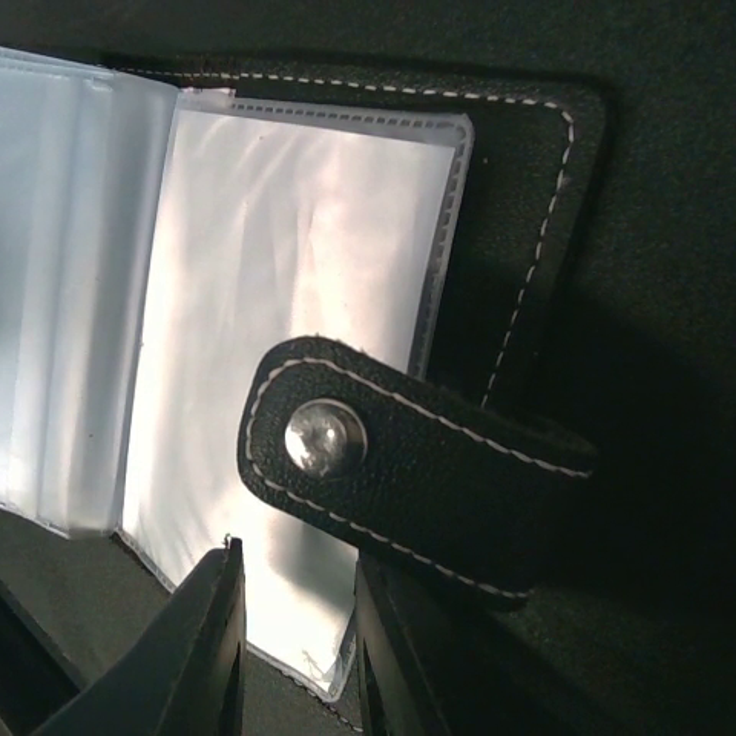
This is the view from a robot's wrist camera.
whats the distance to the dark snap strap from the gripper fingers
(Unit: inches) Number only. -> 1.6
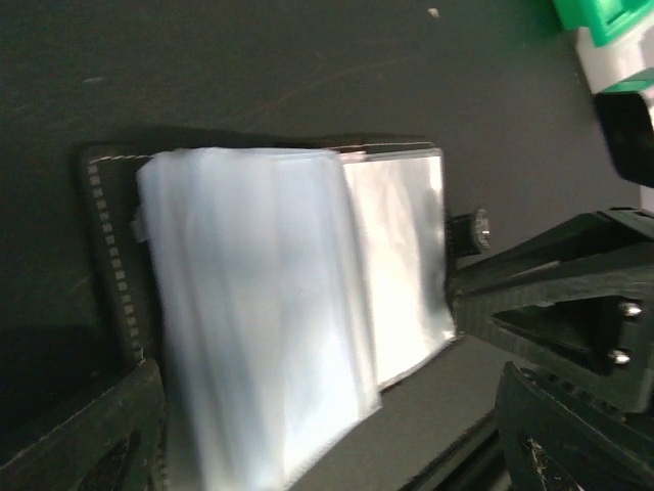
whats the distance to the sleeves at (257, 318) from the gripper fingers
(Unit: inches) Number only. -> 1.1
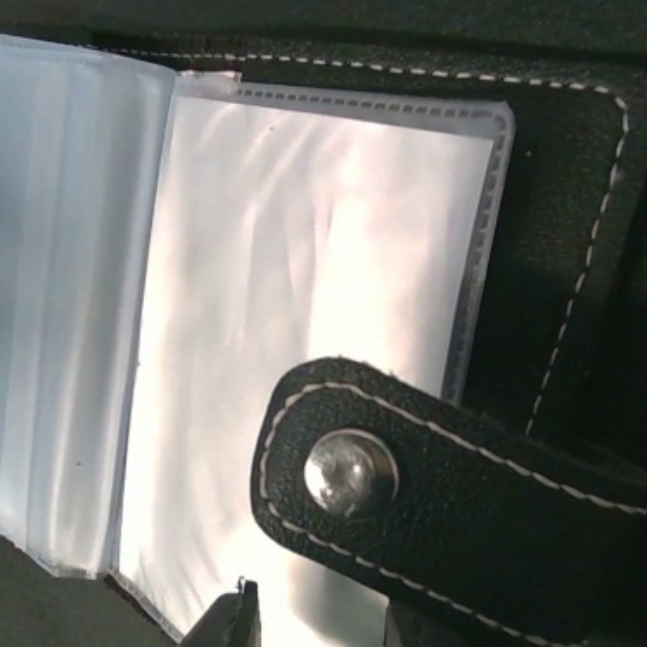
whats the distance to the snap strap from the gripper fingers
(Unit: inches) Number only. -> 1.6
